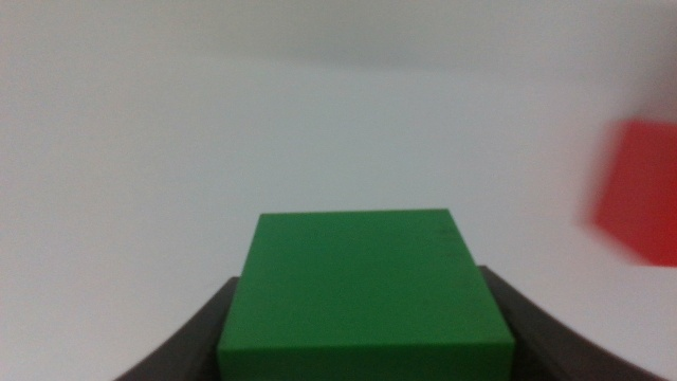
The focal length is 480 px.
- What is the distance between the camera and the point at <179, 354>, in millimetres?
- Roughly 82 mm.
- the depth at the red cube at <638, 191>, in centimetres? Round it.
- The red cube at <638, 191> sits about 19 cm away.
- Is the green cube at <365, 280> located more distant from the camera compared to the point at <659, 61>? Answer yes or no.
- No
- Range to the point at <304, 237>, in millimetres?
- About 118 mm.
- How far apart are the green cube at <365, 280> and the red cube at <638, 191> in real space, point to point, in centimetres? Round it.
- approx 15 cm
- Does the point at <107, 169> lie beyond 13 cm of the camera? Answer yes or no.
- Yes
